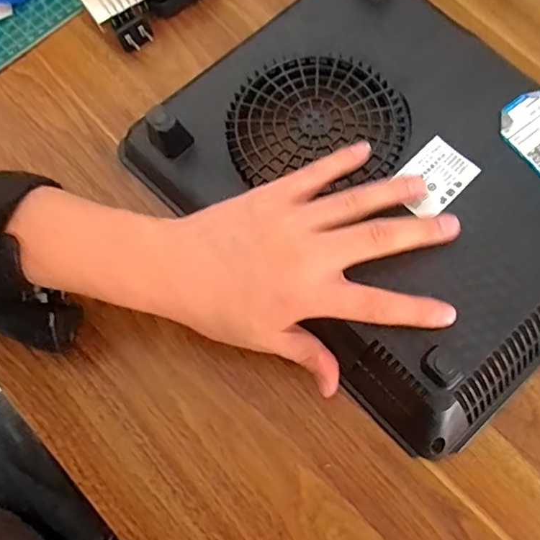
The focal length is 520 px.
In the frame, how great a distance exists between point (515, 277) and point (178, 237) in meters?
0.213

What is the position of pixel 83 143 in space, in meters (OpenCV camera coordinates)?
(-0.143, -0.096, 0.452)

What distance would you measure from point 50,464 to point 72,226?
21.8 centimetres

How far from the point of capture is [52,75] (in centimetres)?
47.7

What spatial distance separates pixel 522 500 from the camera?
30.4cm

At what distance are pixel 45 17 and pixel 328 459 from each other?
430 mm

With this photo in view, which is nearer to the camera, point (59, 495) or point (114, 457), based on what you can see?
point (114, 457)

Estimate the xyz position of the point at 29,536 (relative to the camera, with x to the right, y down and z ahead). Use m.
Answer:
(-0.178, 0.201, 0.401)

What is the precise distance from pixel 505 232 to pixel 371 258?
9.7 centimetres

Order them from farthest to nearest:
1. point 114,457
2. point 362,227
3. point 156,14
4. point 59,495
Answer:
point 156,14
point 59,495
point 114,457
point 362,227

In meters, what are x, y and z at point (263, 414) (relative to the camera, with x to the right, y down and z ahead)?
(-0.004, 0.097, 0.348)

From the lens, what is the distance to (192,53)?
0.475 metres

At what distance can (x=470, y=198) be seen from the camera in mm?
345

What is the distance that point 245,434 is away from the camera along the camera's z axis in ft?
1.130

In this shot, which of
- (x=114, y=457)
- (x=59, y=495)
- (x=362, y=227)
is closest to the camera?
(x=362, y=227)

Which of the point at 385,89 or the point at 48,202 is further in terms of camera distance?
the point at 385,89

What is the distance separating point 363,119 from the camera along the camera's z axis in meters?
0.375

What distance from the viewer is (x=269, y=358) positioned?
0.365 meters

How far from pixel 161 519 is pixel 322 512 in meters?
0.103

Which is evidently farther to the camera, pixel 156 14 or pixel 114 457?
pixel 156 14

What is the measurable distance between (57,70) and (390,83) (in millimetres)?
274

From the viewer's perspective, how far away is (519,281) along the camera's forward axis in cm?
32.2

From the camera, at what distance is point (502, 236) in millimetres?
336
